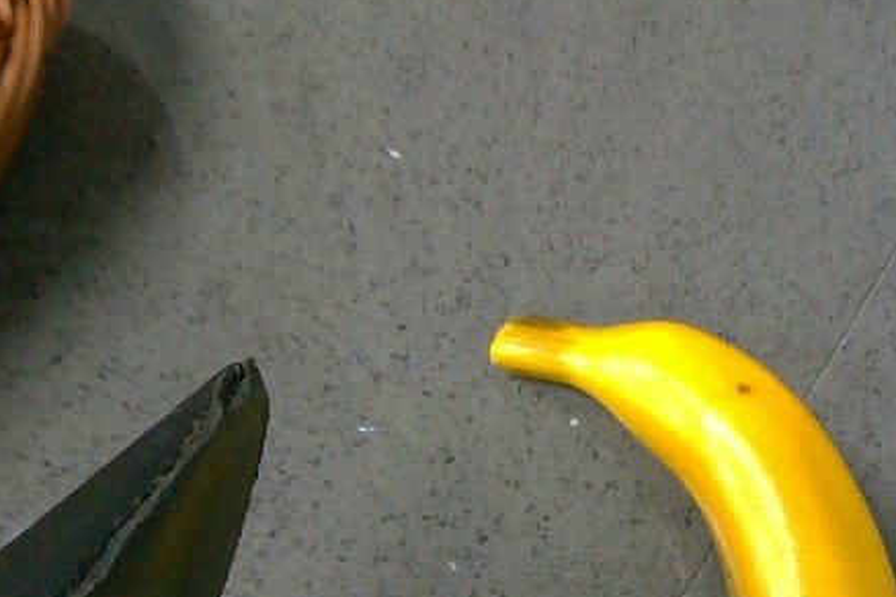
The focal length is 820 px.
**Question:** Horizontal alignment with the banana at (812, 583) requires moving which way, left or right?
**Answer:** Should be right.

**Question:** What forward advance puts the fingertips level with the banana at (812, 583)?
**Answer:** Approximately 4cm.

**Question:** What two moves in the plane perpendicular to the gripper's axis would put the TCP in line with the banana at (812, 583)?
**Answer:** It's 6cm to the right and 10cm down.

